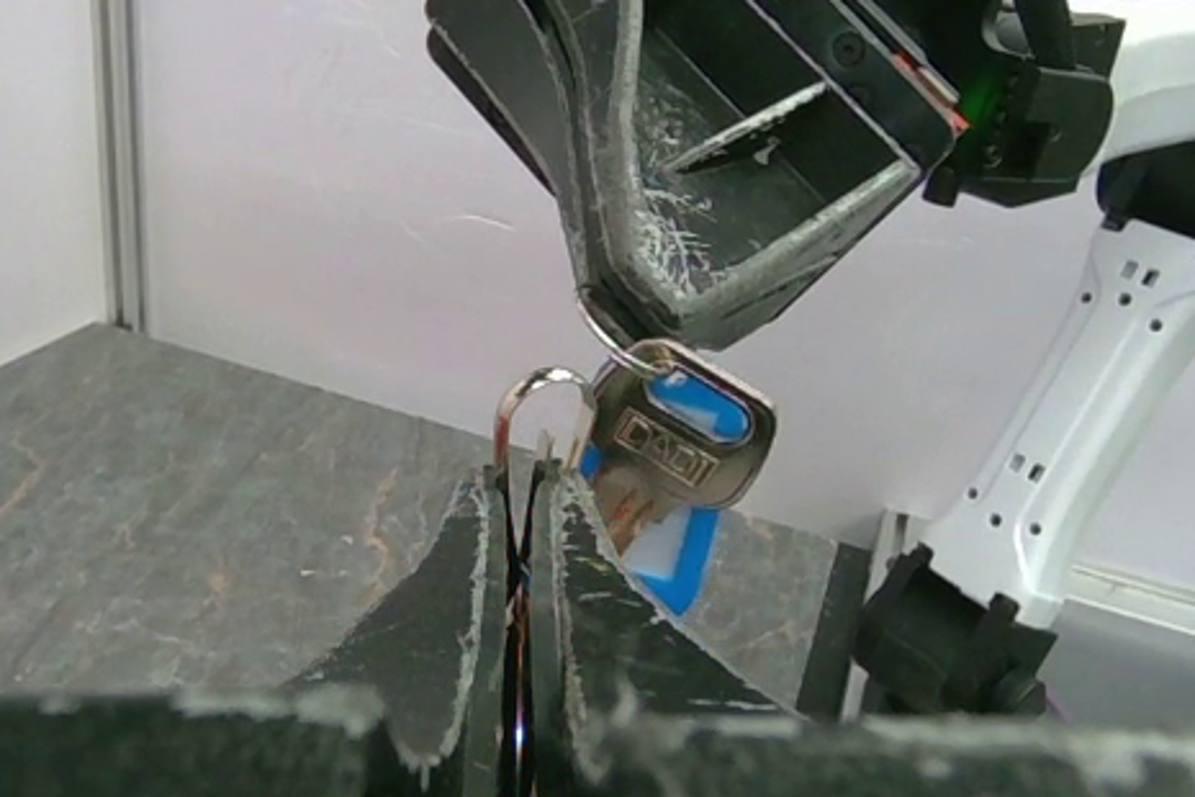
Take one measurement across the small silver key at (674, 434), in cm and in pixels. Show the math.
Real size ≈ 2.4 cm
Endpoints: (635, 344), (706, 507)
Size in pixels = √((706 - 635)² + (507 - 344)²) = 178 px
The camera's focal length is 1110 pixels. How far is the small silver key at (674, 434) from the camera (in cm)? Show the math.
Distance from the camera = focal length · real size / size in pixels = 1110 · 2.4 / 178 = 15.0 cm
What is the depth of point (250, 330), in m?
1.048
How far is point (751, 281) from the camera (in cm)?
17.1
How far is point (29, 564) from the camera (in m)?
0.713
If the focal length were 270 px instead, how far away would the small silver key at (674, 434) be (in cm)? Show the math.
Distance from the camera = focal length · real size / size in pixels = 270 · 2.4 / 178 = 3.6 cm
